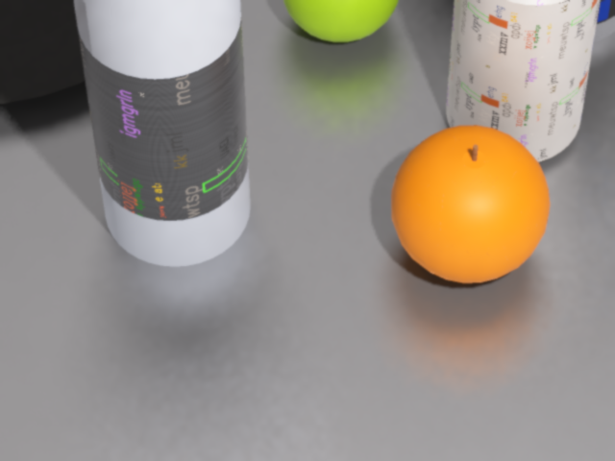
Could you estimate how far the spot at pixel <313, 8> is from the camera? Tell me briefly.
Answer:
Looks like 111.1 centimetres.
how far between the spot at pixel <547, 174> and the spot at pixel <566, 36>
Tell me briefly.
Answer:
approx 10.4 centimetres
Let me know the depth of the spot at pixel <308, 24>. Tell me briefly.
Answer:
Depth: 112.2 centimetres.
